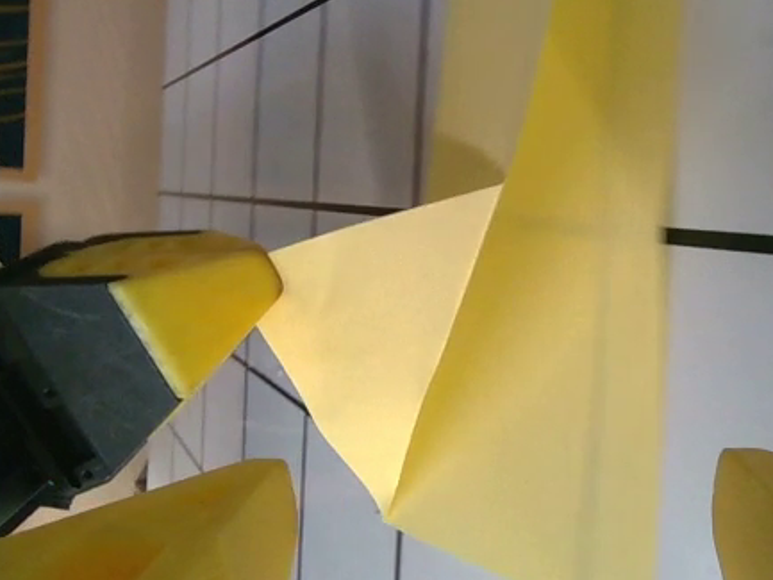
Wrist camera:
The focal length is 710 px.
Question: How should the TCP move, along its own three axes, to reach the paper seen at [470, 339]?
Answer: Left by 0.7 centimeters, down by 6.1 centimeters, forward by 12.1 centimeters.

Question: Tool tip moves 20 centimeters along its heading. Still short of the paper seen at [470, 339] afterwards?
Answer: No.

